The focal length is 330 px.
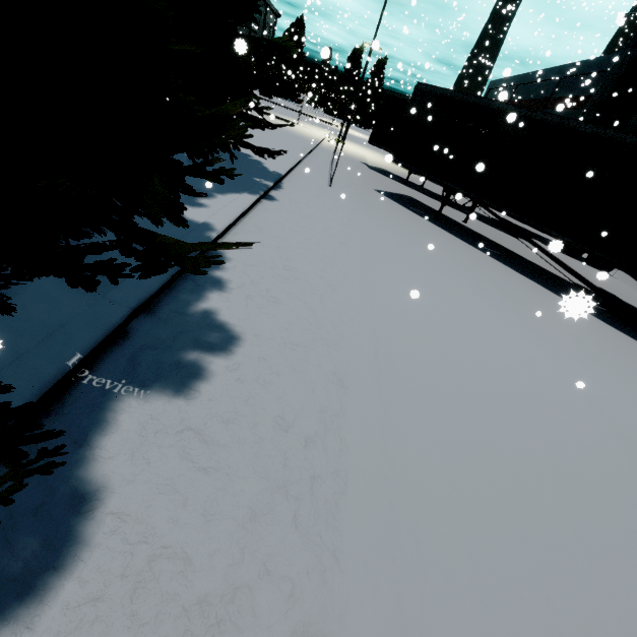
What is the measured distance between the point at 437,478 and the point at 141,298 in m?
3.54

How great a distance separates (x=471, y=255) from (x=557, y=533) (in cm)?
897

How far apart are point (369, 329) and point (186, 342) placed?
266 centimetres

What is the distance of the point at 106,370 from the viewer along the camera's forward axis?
2.85 meters

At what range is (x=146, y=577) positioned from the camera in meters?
1.84

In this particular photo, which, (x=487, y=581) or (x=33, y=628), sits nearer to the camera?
(x=33, y=628)

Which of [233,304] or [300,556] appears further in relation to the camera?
[233,304]

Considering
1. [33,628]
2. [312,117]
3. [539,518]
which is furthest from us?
[312,117]

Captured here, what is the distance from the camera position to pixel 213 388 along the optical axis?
3036mm

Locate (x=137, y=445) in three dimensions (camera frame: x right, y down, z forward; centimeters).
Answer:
(-134, 94, 240)

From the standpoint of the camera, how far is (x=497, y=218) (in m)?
18.9

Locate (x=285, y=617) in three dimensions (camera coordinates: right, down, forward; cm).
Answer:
(-19, 177, 193)

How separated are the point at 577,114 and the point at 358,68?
56.6 metres

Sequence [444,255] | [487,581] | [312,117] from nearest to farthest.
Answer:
[487,581] < [444,255] < [312,117]

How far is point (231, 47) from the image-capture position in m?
6.90

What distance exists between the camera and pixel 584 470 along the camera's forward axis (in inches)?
152

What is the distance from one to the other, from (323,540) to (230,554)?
0.67m

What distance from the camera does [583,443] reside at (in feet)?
14.1

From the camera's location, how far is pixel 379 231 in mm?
9566

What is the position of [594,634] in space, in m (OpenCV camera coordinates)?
(2.07, 2.36, 2.44)

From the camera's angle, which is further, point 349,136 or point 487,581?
point 349,136

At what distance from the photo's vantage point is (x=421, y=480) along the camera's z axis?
3069mm

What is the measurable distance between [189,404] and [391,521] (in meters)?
1.96
